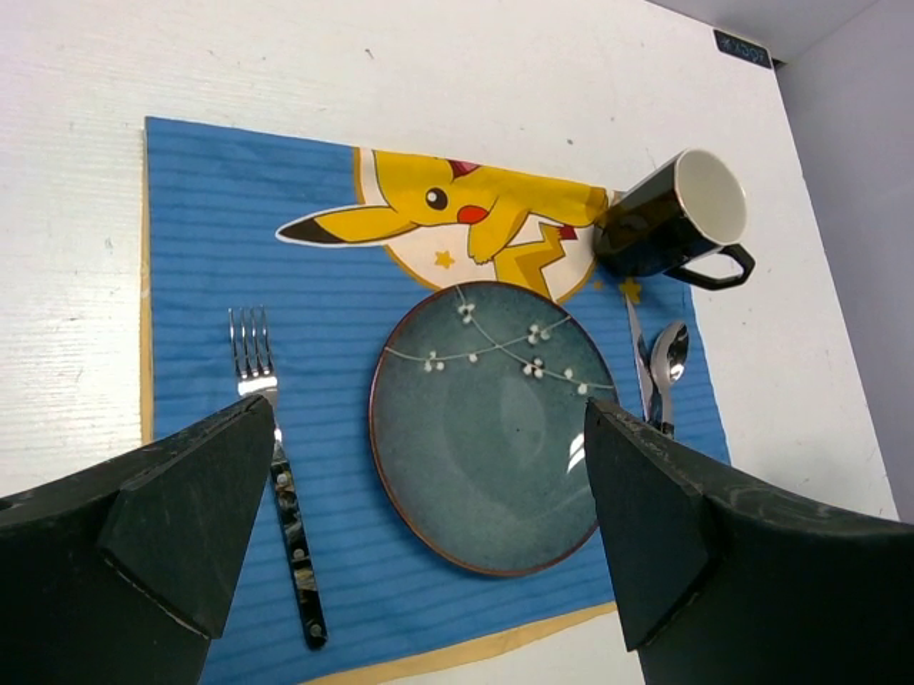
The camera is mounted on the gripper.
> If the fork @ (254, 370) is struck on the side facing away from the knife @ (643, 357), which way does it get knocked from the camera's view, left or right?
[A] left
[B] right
[B]
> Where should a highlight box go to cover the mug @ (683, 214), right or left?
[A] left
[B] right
[B]
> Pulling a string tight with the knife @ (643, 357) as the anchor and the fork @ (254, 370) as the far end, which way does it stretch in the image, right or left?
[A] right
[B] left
[B]
